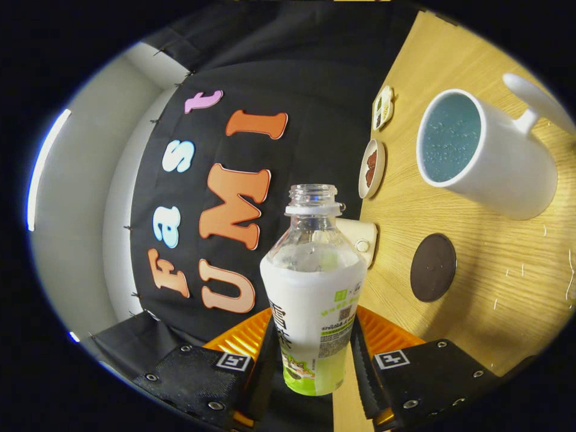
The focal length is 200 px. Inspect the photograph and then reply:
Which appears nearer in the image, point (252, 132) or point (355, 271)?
point (355, 271)

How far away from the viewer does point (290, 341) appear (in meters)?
0.098

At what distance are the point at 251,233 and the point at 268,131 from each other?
1.604 feet

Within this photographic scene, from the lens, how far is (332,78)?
0.728 metres

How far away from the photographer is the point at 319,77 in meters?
0.741

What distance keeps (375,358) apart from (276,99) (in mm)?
1011

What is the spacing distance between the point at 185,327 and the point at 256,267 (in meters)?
0.689

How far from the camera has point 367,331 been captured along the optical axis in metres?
0.091

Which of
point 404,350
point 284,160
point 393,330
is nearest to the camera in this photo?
point 404,350

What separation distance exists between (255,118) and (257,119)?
0.046 ft

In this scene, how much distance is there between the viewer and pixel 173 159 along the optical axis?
0.881 metres

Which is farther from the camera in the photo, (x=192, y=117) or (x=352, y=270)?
(x=192, y=117)

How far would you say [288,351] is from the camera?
0.103 m

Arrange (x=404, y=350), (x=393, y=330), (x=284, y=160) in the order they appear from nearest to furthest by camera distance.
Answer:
1. (x=404, y=350)
2. (x=393, y=330)
3. (x=284, y=160)

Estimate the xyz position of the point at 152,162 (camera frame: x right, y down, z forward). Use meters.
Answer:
(-0.838, -0.378, 0.948)

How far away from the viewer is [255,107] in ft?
2.606

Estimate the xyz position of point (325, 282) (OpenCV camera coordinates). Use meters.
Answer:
(0.016, 0.034, 0.082)

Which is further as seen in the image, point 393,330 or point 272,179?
point 272,179

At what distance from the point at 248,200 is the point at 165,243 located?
54.1 cm

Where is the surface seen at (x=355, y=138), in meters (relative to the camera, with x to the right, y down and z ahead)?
(0.258, -0.358, 0.697)

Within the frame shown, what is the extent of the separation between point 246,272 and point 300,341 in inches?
27.88

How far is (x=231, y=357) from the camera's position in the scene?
0.217 ft

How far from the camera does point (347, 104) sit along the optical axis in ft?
2.332
